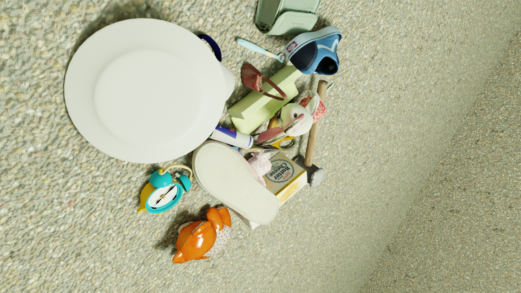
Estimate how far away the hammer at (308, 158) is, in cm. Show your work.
Edge pixels: (320, 79), (315, 187)
Physical size across the view ~ 29.6 cm
Apparent size = sqrt((320 - 315)**2 + (187 - 79)**2) = 108 px
Focal length ~ 370 px
Depth = focal length * physical size / apparent size = 370 * 29.6 / 108 = 101.4 cm
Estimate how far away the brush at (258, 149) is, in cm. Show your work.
Edge pixels: (238, 149), (278, 149)
Physical size across the view ~ 9.6 cm
Apparent size = 278 - 238 = 40 px
Depth = focal length * physical size / apparent size = 370 * 9.6 / 40 = 88.8 cm
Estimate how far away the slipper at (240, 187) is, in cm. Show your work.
Edge pixels: (197, 147), (271, 221)
Physical size across the view ~ 23.8 cm
Apparent size = sqrt((271 - 197)**2 + (221 - 147)**2) = 105 px
Depth = focal length * physical size / apparent size = 370 * 23.8 / 105 = 83.9 cm
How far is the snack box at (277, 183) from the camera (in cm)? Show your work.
Edge pixels: (296, 162), (241, 218)
Physical size across the view ~ 20.7 cm
Apparent size = sqrt((296 - 241)**2 + (218 - 162)**2) = 78 px
Depth = focal length * physical size / apparent size = 370 * 20.7 / 78 = 98.2 cm
